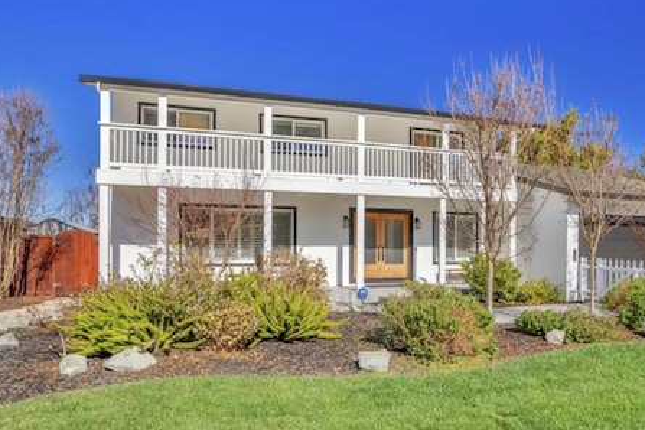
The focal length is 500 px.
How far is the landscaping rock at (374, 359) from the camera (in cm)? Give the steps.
Edge pixels: (357, 360), (390, 360)
Physical size ≈ 40.3 cm
Apparent size = 390 − 357 = 33 px
Depth = focal length × physical size ÷ apparent size = 500 × 40.3 ÷ 33 = 610.6 cm
